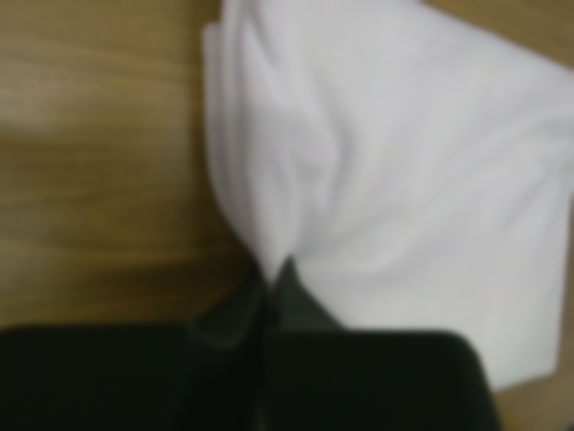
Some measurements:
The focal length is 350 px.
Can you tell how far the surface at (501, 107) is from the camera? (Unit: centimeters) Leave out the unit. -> 19.0
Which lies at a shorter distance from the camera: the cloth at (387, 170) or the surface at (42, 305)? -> surface at (42, 305)
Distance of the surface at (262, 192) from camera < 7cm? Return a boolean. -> False
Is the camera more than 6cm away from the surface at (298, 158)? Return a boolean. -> True
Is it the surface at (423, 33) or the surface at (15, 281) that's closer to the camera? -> surface at (15, 281)
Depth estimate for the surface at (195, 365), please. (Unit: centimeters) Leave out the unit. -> 4.0
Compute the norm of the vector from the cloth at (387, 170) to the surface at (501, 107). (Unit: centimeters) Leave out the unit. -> 8.8
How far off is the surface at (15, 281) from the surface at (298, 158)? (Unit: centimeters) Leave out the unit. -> 10.3
